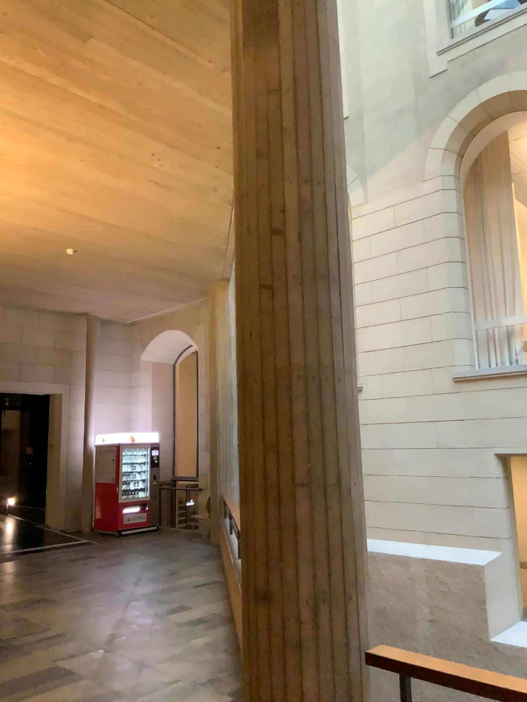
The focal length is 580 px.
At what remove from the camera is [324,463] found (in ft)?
7.64

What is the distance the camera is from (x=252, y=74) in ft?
8.98

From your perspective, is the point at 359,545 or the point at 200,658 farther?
the point at 200,658

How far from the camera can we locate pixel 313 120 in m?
2.60

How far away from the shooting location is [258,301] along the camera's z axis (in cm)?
252

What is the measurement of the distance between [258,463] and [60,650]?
347cm

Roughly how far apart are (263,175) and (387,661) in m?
2.02

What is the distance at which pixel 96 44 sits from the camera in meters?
4.37

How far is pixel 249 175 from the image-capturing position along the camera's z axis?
268cm

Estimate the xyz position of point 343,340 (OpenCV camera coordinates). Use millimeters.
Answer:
(344, -14, 2488)

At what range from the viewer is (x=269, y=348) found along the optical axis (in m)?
2.45

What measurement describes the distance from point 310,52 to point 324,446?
176 cm

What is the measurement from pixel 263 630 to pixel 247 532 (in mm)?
373

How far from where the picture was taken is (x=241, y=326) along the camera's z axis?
100 inches

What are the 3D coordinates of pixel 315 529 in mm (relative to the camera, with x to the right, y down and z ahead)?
(209, 728, 2287)

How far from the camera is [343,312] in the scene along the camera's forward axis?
8.23 ft

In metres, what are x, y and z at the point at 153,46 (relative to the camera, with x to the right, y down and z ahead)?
(-0.84, -2.29, 4.50)

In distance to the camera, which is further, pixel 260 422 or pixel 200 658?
pixel 200 658

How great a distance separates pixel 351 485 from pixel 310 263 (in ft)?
3.08

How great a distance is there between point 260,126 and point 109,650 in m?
4.24
